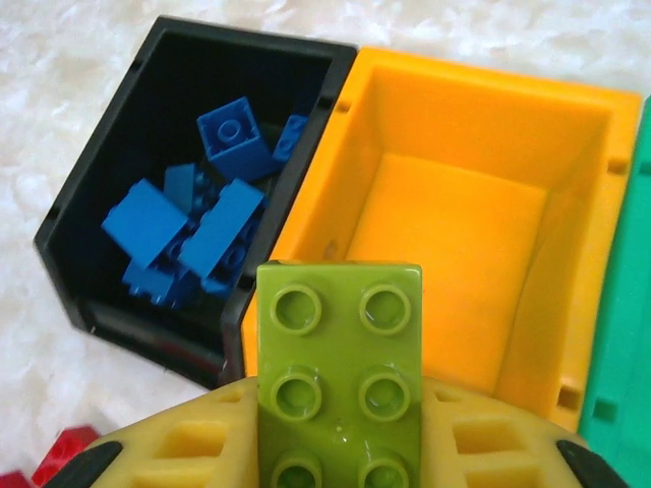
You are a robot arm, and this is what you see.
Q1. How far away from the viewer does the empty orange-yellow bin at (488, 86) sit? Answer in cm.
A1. 17.1

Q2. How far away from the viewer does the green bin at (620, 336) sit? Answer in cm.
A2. 13.1

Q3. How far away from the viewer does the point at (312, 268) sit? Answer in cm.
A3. 7.6

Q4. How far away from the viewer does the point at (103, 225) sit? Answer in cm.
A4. 20.3

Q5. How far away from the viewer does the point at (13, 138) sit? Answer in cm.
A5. 33.0

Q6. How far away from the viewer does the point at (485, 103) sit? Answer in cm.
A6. 17.9

